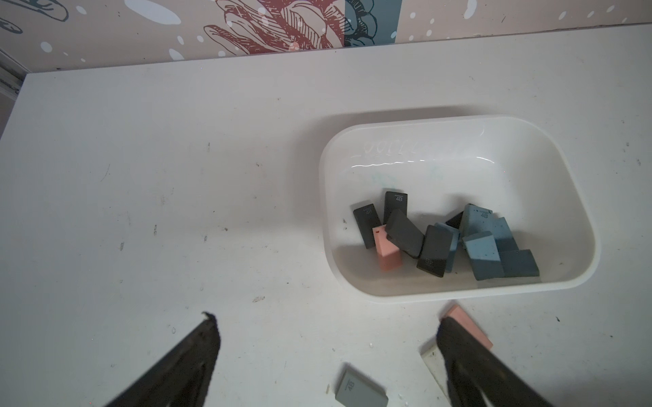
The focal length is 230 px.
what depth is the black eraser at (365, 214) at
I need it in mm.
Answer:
approx. 265mm
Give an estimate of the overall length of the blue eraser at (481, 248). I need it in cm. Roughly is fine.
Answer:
approx. 5cm
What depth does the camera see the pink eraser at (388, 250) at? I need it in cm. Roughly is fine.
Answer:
approx. 24cm
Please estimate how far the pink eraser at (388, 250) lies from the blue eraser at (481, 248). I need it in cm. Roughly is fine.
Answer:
approx. 9cm
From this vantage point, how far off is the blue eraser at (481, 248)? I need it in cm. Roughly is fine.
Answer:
approx. 22cm
